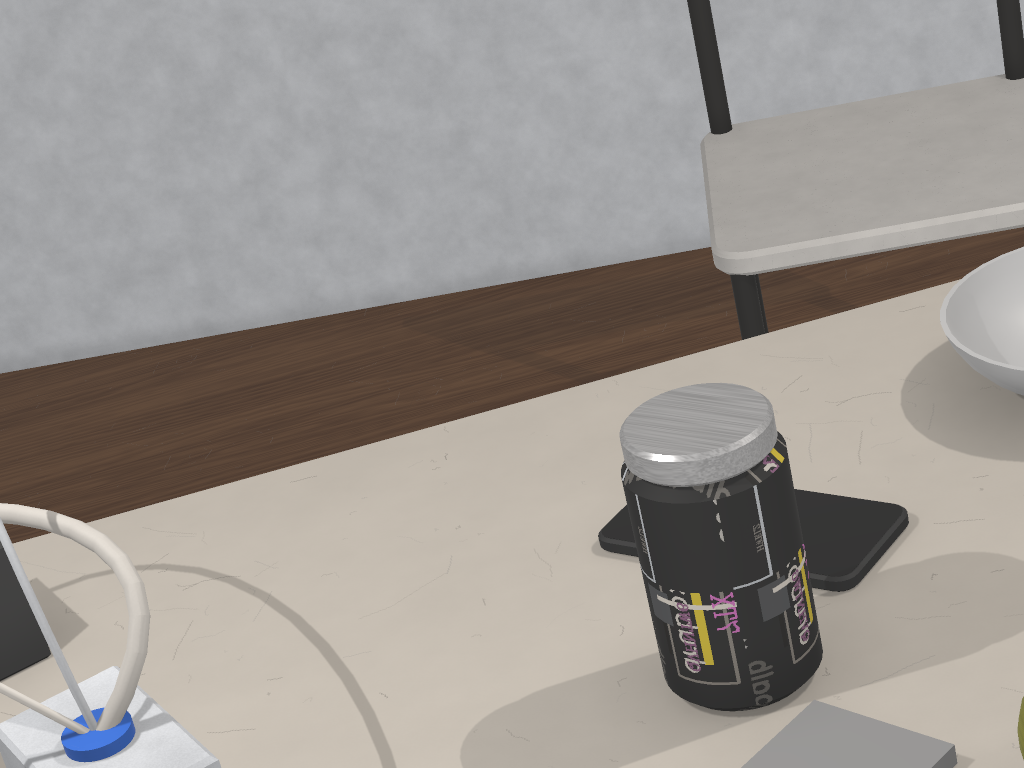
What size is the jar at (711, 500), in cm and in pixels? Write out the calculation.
True size ≈ 14.0 cm
Opposite edges: (688, 386), (753, 708)
Size in pixels = √((753 - 688)² + (708 - 386)²) = 328 px
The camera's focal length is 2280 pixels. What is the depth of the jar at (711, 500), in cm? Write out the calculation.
Distance from the camera = focal length × true size / size in pixels = 2280 × 14.0 / 328 = 97.3 cm
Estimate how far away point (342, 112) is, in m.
3.681
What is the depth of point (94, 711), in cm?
82.8
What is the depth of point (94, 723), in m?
0.816
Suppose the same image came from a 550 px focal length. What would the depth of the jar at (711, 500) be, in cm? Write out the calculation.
Distance from the camera = focal length × true size / size in pixels = 550 × 14.0 / 328 = 23.5 cm
